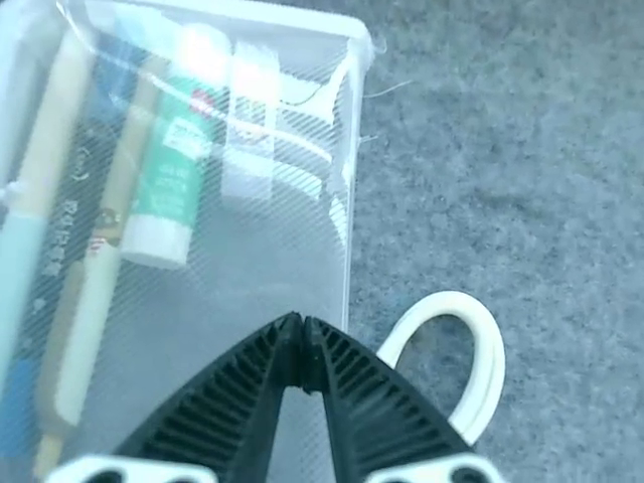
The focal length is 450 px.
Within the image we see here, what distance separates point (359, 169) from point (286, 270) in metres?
0.05

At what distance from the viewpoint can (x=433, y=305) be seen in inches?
6.19

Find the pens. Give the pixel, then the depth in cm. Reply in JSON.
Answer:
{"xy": [61, 252], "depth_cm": 13.0}

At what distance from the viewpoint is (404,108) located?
177 mm

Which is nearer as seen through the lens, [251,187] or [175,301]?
[175,301]

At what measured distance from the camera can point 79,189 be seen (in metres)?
0.14

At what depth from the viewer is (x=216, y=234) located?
0.15 m

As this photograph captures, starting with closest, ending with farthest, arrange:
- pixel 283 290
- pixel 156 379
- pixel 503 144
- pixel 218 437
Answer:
pixel 218 437, pixel 156 379, pixel 283 290, pixel 503 144

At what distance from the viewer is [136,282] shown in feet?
0.43

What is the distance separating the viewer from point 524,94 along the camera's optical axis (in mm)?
187

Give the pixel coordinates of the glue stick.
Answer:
[171, 181]

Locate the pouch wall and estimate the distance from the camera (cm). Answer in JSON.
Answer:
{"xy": [252, 282], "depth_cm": 14.9}

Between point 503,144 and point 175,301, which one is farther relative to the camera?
point 503,144

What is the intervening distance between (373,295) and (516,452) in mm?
70

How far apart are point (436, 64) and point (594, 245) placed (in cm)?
9.4

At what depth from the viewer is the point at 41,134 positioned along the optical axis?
135mm

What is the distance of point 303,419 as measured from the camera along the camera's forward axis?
13.2 cm

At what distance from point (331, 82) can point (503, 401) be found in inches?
5.18

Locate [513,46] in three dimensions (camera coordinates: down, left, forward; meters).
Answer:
(-0.082, -0.076, 0.192)

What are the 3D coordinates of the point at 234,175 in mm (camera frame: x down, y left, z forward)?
(-22, 33, 150)
